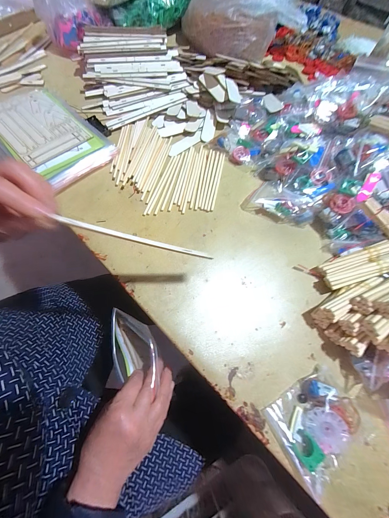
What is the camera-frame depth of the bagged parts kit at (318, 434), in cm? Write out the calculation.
Edges: (264, 409), (322, 490)
Actual size across the line of sight ≈ 11.1 cm
Size in the image = √((322 − 264)² + (490 − 409)²) = 100 px
Focal length ≈ 220 px
Depth = focal length × actual size ÷ size in the image = 220 × 11.1 ÷ 100 = 24.4 cm
